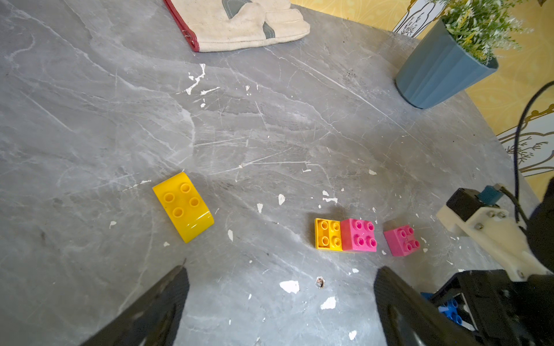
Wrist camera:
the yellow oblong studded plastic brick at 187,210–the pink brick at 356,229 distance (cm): 17.8
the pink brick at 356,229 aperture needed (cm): 3.6
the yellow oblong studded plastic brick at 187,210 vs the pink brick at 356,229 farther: pink brick
